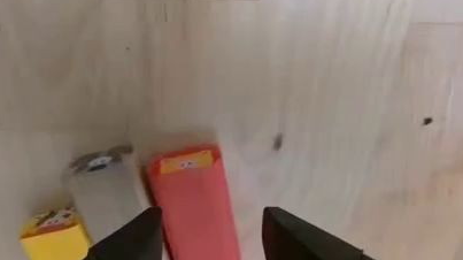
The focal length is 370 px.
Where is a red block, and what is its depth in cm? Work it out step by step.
Pixel: (187, 170)
Opposite edges: (169, 245), (236, 232)
Size in the image = √((236 − 169)² + (245 − 232)²) = 68 px
Real size ≈ 2.3 cm
Distance from the camera = focal length × real size / size in the image = 370 × 2.3 / 68 = 12.5 cm
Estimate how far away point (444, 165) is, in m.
0.131
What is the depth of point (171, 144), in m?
0.126
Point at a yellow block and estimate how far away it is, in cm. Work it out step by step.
Pixel: (55, 241)
Opposite edges: (30, 256), (82, 225)
Size in the image = √((82 − 30)² + (256 − 225)²) = 61 px
Real size ≈ 2.2 cm
Distance from the camera = focal length × real size / size in the image = 370 × 2.2 / 61 = 13.3 cm
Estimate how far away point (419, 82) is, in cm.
11.9
